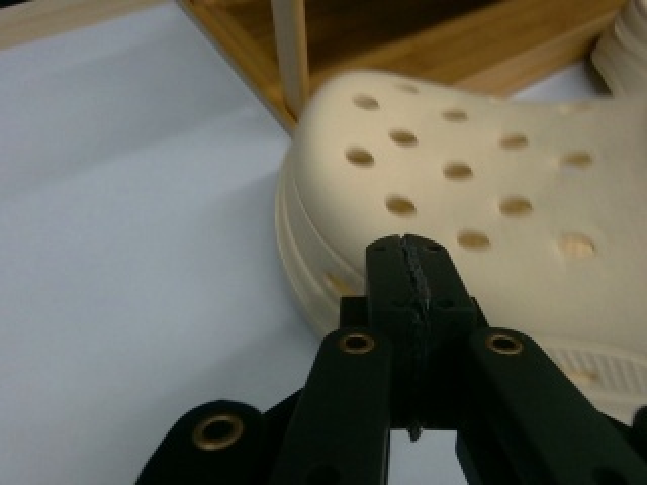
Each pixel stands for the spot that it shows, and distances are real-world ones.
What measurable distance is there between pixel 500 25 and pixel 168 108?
22.4 centimetres

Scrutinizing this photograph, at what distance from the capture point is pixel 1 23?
31.6 cm

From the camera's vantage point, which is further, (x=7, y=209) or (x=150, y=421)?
(x=7, y=209)

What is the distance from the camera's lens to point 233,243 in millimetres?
209

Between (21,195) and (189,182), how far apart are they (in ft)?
0.264

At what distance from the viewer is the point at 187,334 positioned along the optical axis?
18.7 cm

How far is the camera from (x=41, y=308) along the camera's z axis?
19.6 centimetres

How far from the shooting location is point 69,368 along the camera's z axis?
182mm

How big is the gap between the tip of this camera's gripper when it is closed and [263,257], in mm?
104

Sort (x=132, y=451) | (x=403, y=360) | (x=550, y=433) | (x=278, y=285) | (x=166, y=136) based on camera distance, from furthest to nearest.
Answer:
1. (x=166, y=136)
2. (x=278, y=285)
3. (x=132, y=451)
4. (x=403, y=360)
5. (x=550, y=433)

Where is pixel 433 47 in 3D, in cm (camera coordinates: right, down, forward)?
(7.2, -12.7, 27.8)

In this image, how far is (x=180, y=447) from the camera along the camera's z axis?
0.056 meters

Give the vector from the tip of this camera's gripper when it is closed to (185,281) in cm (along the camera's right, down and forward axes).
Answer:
(-8.1, 1.0, 8.8)

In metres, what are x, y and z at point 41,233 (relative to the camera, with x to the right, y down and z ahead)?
(-0.131, -0.004, 0.216)

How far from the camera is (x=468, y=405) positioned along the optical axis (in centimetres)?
7.2

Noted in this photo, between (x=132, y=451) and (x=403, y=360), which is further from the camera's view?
(x=132, y=451)

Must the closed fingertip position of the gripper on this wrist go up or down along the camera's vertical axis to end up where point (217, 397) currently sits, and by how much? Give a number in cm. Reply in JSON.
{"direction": "down", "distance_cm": 5.2}

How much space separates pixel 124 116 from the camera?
0.841 ft

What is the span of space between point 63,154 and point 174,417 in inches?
6.10

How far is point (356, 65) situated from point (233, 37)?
0.262ft

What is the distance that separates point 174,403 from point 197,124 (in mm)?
150

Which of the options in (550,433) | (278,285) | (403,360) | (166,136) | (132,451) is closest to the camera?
(550,433)

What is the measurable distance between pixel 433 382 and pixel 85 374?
0.155 m

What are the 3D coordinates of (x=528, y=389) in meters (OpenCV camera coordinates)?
(0.029, 0.020, 0.058)

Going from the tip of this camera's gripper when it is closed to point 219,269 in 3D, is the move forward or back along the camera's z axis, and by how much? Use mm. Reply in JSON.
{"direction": "forward", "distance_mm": 90}

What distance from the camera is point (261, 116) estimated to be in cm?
25.3

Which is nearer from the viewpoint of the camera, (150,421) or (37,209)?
(150,421)
